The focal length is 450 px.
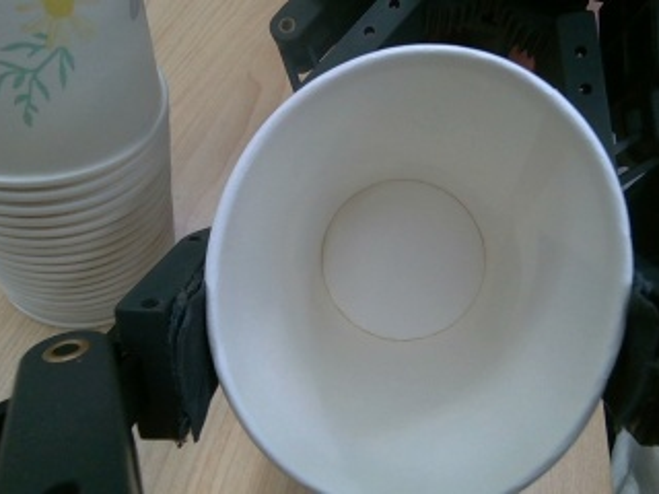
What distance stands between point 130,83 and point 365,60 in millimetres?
76

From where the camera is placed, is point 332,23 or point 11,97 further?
point 332,23

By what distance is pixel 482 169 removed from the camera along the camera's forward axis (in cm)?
10.0

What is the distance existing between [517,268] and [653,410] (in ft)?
0.130

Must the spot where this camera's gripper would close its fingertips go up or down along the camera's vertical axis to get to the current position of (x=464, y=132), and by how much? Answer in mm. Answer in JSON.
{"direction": "up", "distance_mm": 26}

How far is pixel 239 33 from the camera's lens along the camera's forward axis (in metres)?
0.330

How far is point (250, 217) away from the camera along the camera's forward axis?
0.085 m

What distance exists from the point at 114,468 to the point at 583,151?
8.3 centimetres

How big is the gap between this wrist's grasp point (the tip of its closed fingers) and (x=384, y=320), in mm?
35

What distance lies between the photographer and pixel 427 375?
109mm

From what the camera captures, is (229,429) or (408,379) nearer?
(408,379)

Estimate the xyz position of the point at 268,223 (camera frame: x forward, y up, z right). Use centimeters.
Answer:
(9.2, 0.5, -1.2)

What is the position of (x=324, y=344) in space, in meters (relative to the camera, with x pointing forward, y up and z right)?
(0.113, -0.025, -0.001)

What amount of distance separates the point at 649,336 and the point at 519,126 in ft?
0.140

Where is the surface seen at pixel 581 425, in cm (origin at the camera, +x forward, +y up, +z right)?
(7.4, -3.0, 4.3)

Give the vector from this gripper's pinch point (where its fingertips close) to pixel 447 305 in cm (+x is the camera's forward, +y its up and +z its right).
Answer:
(2.1, -1.5, 2.1)

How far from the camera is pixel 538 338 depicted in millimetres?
90

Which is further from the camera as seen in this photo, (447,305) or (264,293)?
(447,305)

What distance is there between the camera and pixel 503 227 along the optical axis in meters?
0.108

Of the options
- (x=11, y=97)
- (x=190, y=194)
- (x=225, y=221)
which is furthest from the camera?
(x=190, y=194)

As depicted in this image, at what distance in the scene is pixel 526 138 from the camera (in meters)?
0.085

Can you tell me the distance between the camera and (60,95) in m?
0.107

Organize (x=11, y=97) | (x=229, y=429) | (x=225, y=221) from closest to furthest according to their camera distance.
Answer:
1. (x=225, y=221)
2. (x=11, y=97)
3. (x=229, y=429)

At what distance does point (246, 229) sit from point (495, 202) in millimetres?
60

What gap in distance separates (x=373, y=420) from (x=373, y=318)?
4.9cm

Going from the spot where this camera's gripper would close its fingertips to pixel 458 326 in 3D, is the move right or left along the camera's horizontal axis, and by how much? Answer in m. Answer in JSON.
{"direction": "right", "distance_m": 0.023}

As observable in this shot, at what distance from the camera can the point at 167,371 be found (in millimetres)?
71
